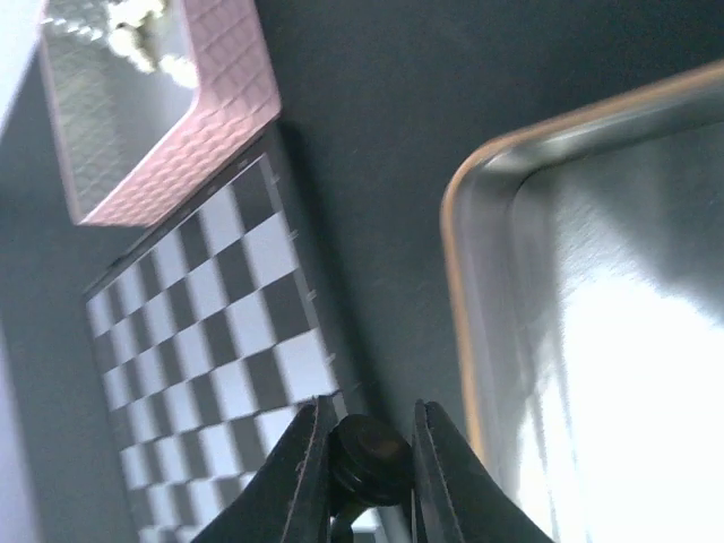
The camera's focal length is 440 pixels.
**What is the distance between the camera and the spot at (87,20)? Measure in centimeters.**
33.9 centimeters

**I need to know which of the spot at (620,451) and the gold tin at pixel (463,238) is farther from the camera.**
the spot at (620,451)

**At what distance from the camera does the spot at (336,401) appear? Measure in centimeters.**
21.1 centimeters

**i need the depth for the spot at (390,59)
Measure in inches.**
7.8 inches

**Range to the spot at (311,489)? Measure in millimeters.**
61 millimeters

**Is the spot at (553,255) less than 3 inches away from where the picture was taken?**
nope

